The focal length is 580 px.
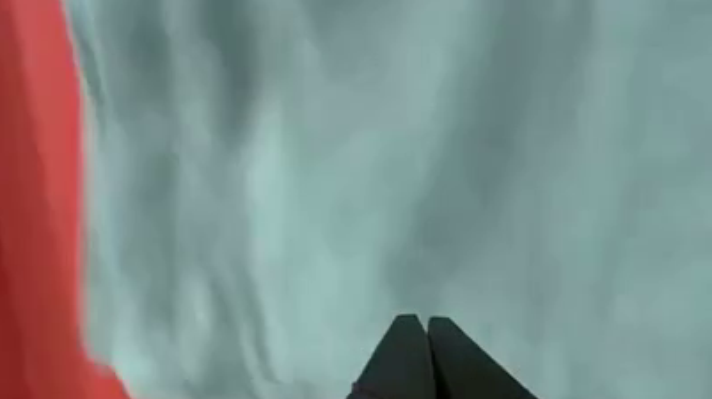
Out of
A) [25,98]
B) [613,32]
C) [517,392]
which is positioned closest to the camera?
[517,392]

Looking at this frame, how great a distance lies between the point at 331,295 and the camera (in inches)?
5.89

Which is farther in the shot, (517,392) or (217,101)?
(217,101)

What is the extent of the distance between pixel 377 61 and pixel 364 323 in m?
0.07

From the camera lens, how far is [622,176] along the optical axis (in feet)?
0.45

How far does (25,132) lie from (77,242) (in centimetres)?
3.2

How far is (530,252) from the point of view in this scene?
144mm

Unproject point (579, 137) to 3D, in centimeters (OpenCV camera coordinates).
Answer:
(5.4, -1.5, 13.8)

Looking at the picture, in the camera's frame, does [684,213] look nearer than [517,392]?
No

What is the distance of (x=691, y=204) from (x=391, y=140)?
7.6cm

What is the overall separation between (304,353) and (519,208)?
68 mm

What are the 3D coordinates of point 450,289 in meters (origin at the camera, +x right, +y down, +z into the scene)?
(0.025, 0.024, 0.147)

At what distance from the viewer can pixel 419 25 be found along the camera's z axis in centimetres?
13.9

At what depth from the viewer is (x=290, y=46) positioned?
14.1 cm

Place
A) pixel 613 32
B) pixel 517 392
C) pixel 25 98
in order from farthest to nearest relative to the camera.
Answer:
1. pixel 25 98
2. pixel 613 32
3. pixel 517 392

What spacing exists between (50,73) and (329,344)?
102 mm

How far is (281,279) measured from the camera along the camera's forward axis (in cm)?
15.0

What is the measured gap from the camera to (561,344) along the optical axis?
0.14 meters

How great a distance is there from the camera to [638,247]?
0.14 meters

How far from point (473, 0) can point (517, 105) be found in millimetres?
27

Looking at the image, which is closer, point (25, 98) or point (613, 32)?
point (613, 32)

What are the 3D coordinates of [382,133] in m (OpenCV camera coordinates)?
(0.007, -0.016, 0.141)

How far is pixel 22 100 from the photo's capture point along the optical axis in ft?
0.52
